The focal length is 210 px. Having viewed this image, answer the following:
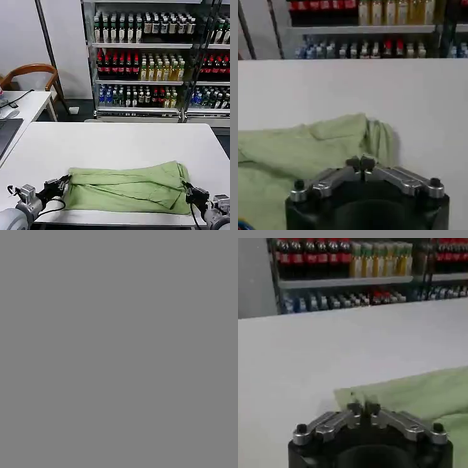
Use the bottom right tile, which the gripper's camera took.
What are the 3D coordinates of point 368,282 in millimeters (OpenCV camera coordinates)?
(102, -453, 1335)

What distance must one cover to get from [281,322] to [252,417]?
0.298 metres

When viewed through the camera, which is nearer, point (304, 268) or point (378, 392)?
point (378, 392)

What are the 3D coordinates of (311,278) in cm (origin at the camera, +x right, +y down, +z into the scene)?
(-24.4, -43.7, 121.0)

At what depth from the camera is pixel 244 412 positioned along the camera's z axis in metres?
0.256

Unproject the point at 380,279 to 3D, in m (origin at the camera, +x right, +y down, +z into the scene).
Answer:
(0.179, -0.475, 1.342)

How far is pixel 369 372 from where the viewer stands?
1.110 ft

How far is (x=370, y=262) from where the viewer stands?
4.264 feet

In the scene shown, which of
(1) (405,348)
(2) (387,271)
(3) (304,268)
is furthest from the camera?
(2) (387,271)

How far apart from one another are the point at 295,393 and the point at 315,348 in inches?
5.15

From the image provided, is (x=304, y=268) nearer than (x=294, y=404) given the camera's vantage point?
No

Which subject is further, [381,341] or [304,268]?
[304,268]

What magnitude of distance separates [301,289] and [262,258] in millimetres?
453

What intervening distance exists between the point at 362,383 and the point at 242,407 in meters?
0.167

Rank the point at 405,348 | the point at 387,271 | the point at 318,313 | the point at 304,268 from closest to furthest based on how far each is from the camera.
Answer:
the point at 405,348 < the point at 318,313 < the point at 304,268 < the point at 387,271

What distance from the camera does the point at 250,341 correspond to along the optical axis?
0.416m

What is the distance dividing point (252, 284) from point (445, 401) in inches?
68.42

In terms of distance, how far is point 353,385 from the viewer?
308 mm

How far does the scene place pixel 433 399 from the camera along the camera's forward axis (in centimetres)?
28.5

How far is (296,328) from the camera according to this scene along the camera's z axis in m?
0.476

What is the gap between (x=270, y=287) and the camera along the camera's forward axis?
1.666 m

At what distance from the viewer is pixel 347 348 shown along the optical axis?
15.89 inches

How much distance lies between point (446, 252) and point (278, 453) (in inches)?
65.48
